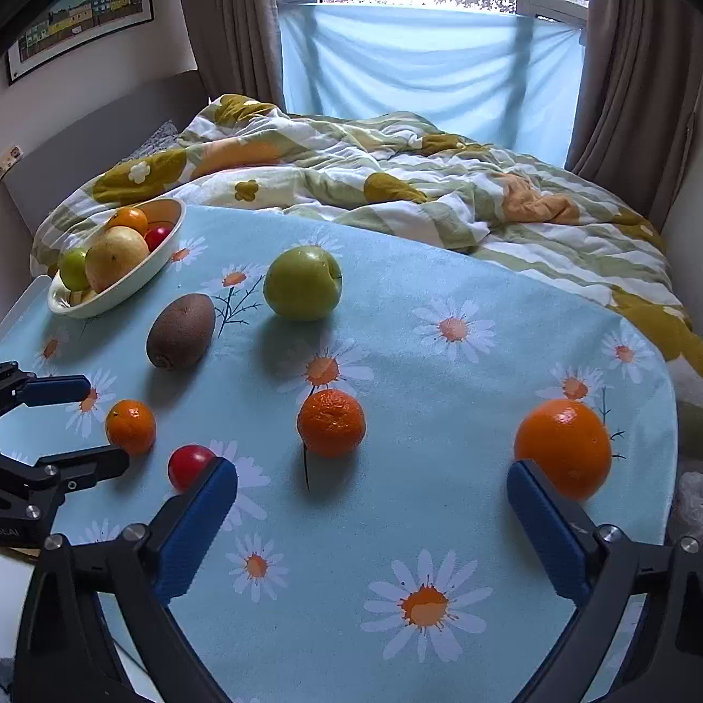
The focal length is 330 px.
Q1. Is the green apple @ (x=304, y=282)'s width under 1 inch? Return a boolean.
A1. False

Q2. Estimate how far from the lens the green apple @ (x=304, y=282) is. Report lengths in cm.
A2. About 20.6 centimeters

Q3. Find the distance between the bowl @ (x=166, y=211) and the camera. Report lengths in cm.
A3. About 32.6 centimeters

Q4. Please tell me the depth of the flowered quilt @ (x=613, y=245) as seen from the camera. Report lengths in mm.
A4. About 589 millimeters

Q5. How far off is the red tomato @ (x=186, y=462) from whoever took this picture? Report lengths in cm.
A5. About 15.6 centimeters

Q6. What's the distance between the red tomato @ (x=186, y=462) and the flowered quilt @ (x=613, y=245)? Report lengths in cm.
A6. About 87.3 centimeters

